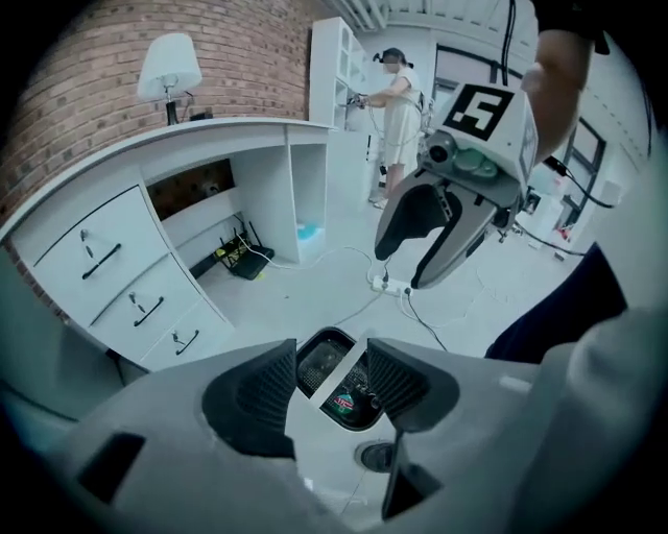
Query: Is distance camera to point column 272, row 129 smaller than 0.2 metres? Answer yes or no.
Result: no
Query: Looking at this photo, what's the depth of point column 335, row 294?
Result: 0.802 metres
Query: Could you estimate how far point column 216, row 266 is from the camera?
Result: 0.910 metres
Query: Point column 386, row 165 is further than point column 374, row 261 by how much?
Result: 0.365 metres
